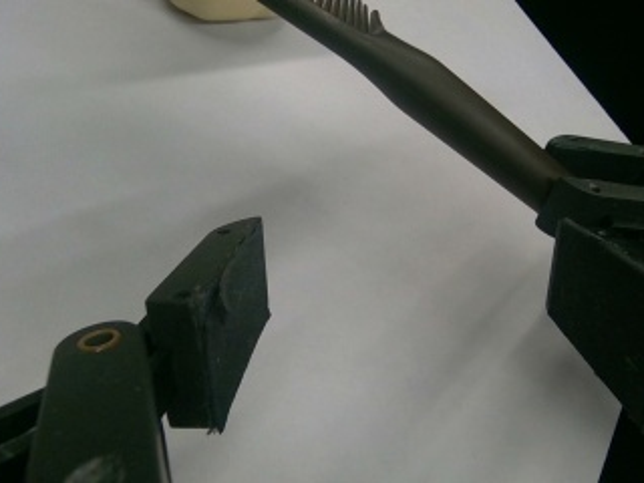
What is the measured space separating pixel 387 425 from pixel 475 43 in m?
0.349

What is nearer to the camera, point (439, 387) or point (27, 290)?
point (27, 290)

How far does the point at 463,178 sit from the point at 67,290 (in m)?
0.231

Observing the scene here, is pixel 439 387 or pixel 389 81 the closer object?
pixel 389 81

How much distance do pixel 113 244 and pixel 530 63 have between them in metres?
0.427

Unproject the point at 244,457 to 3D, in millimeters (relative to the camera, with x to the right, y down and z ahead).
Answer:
(-26, 75, 154)

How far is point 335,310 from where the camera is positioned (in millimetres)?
196

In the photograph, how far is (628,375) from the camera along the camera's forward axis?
7.4 centimetres

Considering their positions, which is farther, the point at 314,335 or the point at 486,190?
the point at 486,190

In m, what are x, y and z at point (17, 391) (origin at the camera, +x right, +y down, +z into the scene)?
(-0.088, 0.044, 0.136)

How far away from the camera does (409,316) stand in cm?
21.4

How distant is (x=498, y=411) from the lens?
0.700 feet

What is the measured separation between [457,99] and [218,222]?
0.109m

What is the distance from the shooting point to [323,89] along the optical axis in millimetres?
258

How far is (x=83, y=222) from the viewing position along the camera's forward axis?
6.49 inches

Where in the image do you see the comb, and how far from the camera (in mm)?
(441, 91), 134 mm

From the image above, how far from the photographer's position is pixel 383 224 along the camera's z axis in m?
0.234

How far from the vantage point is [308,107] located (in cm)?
24.6
